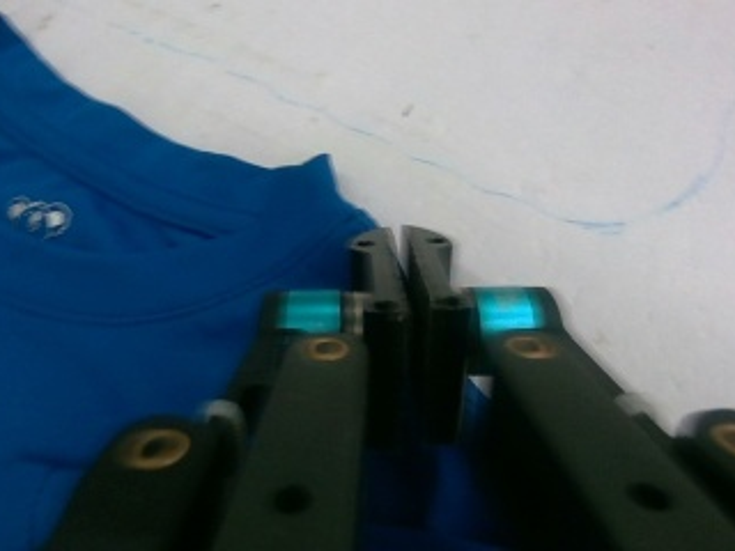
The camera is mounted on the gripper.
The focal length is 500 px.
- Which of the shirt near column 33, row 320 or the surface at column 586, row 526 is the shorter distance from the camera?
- Should be the surface at column 586, row 526.
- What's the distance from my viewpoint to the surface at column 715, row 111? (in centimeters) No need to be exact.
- The depth is 14 cm.
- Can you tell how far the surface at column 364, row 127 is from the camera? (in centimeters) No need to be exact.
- About 14 cm.
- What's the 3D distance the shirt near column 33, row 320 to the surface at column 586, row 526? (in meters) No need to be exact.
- Just about 0.12 m.
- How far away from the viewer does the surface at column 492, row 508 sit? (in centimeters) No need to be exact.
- Estimated at 8 cm.
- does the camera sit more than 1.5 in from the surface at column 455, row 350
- Yes
